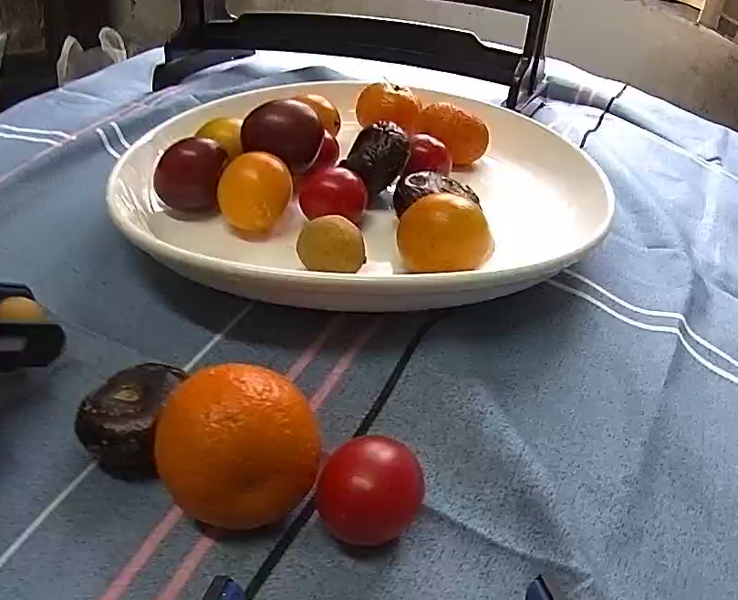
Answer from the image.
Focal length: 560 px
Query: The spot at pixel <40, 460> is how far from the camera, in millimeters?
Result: 163 millimeters
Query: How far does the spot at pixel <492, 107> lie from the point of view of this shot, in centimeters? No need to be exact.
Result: 36 centimeters
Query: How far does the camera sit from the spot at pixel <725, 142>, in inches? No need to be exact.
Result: 20 inches
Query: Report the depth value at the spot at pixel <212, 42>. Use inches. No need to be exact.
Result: 22 inches
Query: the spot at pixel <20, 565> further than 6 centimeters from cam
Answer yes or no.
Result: yes
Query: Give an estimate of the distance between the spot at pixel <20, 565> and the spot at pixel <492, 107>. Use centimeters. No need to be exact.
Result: 36 centimeters
